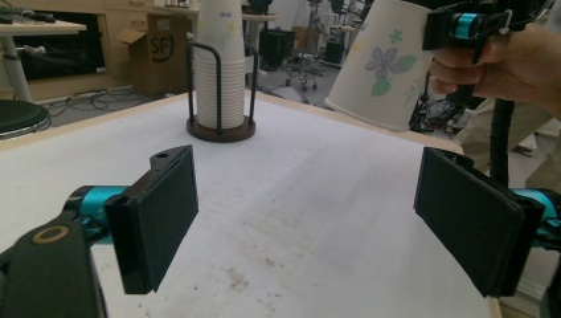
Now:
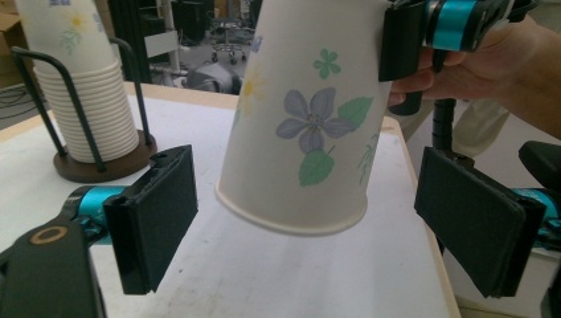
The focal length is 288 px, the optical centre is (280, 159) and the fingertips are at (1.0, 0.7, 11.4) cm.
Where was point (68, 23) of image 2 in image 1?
[227, 28]
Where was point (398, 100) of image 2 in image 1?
[452, 89]
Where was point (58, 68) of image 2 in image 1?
[215, 55]
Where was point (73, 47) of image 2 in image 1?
[225, 44]
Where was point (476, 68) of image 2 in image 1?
[519, 74]
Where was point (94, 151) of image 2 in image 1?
[218, 120]
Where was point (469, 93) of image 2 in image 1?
[515, 95]
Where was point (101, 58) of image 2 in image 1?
[238, 54]
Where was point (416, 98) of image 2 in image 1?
[467, 90]
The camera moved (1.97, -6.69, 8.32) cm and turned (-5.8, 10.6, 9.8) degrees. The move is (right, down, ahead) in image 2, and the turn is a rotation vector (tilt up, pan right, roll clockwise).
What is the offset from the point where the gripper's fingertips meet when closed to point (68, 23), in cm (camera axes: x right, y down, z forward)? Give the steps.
Same point in image 1: (227, 28)
Lens distortion: small
Without the rotation = (227, 28) rotated by (5.8, -10.6, -9.8) degrees = (137, -1)
Shift in x = 137 - 68 = 69 px
Pixels from centre = 137 - 280 = -143 px
Depth = (focal length * move right - pixels from centre * move ahead) / shift = (288 * 1.97 - (-143) * 8.32) / 69 = (567.36 - (-1189.76)) / 69 = 1757.12 / 69 = 25.5 cm
Right of the camera ≈ -19.0 cm
Down from the camera ≈ -12.2 cm
Offset = (right, down, depth) - fingertips = (-19.0, -12.2, 25.5) - (1.0, 0.7, 11.4) = (-20.0, -12.9, 14.1) cm
Would the fingertips close on that exact spot? no
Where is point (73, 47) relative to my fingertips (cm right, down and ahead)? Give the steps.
Same point in image 1: (225, 44)
Lens distortion: small
Without the rotation = (225, 44) rotated by (5.8, -10.6, -9.8) degrees = (139, 17)
Shift in x = 139 - 73 = 66 px
Pixels from centre = 139 - 280 = -141 px
Depth = (focal length * move right - pixels from centre * move ahead) / shift = (288 * 1.97 - (-141) * 8.32) / 66 = (567.36 - (-1173.12)) / 66 = 1740.48 / 66 = 26.4 cm
Right of the camera ≈ -19.2 cm
Down from the camera ≈ -10.4 cm
Offset = (right, down, depth) - fingertips = (-19.2, -10.4, 26.4) - (1.0, 0.7, 11.4) = (-20.2, -11.1, 15.0) cm
Would the fingertips close on that exact spot? no
